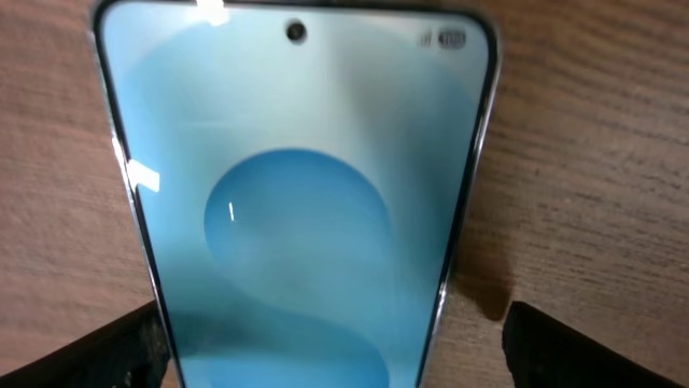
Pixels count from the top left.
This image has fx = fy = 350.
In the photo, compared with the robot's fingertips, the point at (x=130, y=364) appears lower.
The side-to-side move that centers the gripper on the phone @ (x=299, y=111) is 8 millimeters left.
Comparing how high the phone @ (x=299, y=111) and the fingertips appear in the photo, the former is higher.
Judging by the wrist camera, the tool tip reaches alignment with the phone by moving up.
